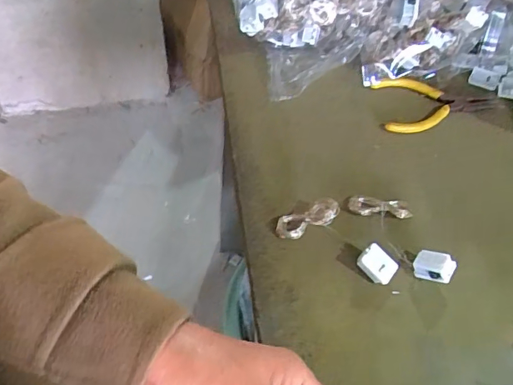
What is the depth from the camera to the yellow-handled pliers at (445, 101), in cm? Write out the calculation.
Edges: (370, 86), (498, 101)
Physical size across the view ≈ 12.4 cm
Size in pixels = √((498 − 370)² + (101 − 86)²) = 129 px
Focal length ≈ 470 px
Distance = focal length × physical size ÷ size in pixels = 470 × 12.4 ÷ 129 = 45.2 cm
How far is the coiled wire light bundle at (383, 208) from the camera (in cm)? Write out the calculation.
Edges: (346, 205), (409, 210)
Physical size across the view ≈ 5.2 cm
Size in pixels = √((409 − 346)² + (210 − 205)²) = 63 px
Distance = focal length × physical size ÷ size in pixels = 470 × 5.2 ÷ 63 = 38.8 cm
